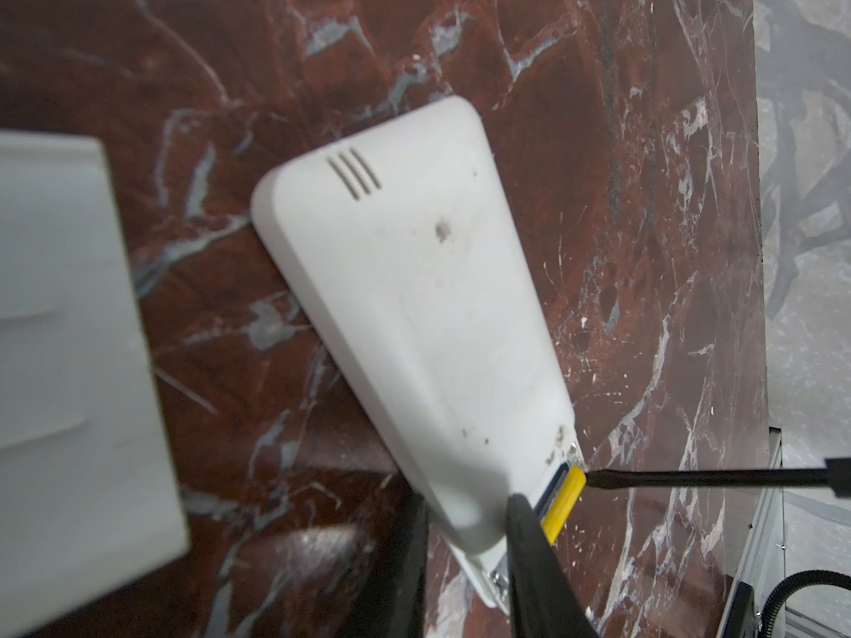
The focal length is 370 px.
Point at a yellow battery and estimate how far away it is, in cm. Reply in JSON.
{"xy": [565, 503], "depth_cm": 11.5}
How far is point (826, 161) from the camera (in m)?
0.377
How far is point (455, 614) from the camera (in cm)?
10.8
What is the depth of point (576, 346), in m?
0.150
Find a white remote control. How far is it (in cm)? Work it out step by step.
Location: (426, 319)
Opposite edges: (352, 136), (503, 515)
Size in pixels = √((503 - 352)² + (515 - 136)²) = 408 px
Actual size ≈ 8.8 cm
Depth = focal length · actual size / size in pixels = 370 · 8.8 / 408 = 8.0 cm
